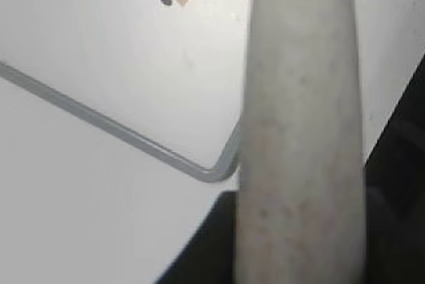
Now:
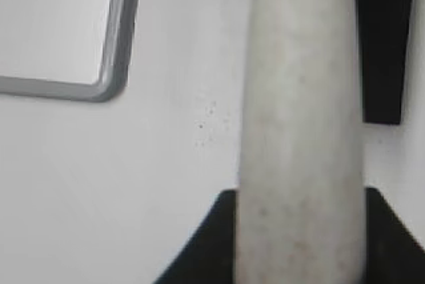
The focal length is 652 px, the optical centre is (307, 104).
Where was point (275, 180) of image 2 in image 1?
moved
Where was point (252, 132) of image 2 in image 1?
moved
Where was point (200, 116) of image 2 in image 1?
hidden
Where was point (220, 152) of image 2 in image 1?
hidden
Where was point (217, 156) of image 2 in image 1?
hidden
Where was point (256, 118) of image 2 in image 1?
moved
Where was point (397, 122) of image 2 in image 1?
out of view
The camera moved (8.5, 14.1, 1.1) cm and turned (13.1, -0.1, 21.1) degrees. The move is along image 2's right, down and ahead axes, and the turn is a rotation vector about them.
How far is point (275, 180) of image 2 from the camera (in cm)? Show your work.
Same point in image 1: it moved, so can't triangulate
Depth by eye ≈ 8.6 cm
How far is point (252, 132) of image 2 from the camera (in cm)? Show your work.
Same point in image 1: it moved, so can't triangulate
Depth by eye ≈ 8.9 cm
